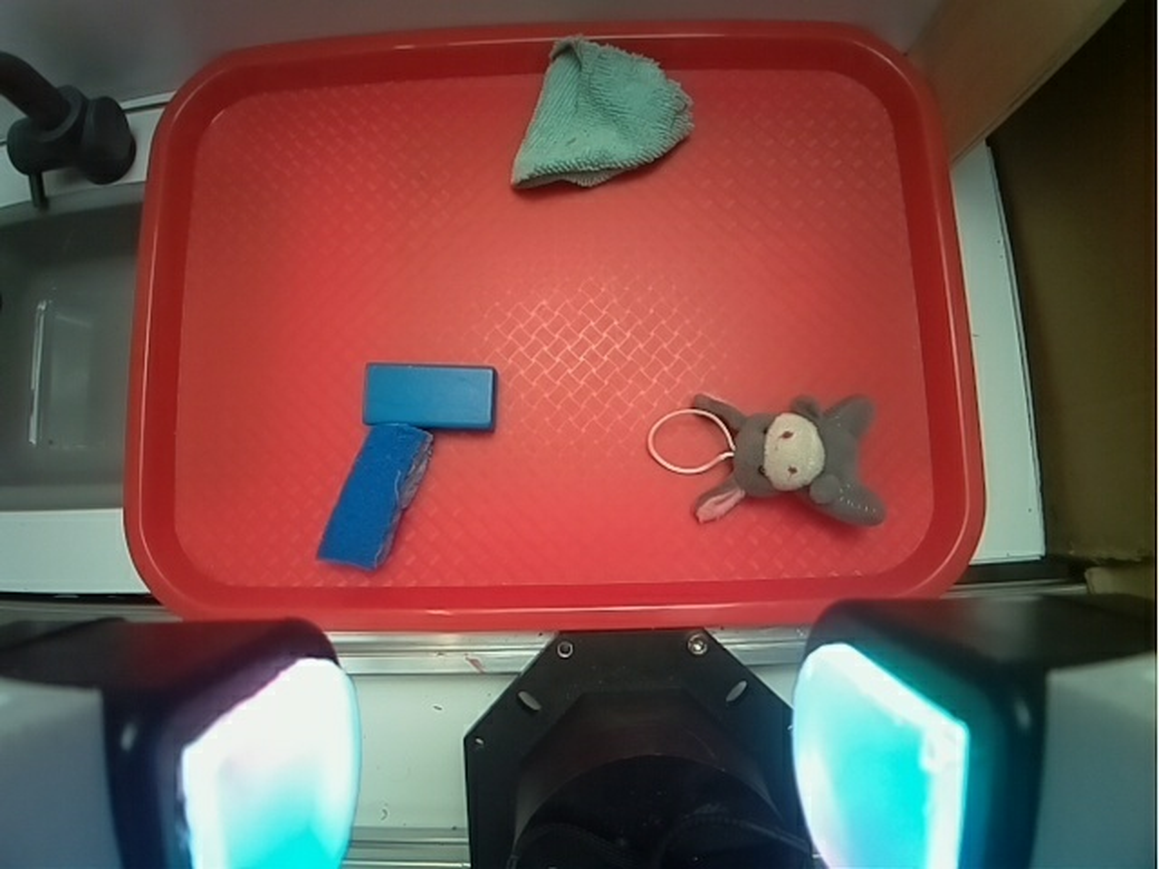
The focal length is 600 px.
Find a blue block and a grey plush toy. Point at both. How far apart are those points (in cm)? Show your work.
Blue block: at (431, 397), depth ≈ 29.2 cm
Grey plush toy: at (795, 457), depth ≈ 26.8 cm
Gap in the image plane ≈ 17.1 cm
Depth gap = 29.2 − 26.8 = 2.4 cm
Distance = √(gap in the image plane² + depth gap²) = √(17.1² + 2.4²) = 17.3 cm
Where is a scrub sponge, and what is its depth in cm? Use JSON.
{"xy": [377, 495], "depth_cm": 28.2}
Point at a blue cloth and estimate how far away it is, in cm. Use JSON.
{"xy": [602, 114], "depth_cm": 30.4}
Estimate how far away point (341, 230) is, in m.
0.312
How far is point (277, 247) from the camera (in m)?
0.312
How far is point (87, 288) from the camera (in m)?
0.331
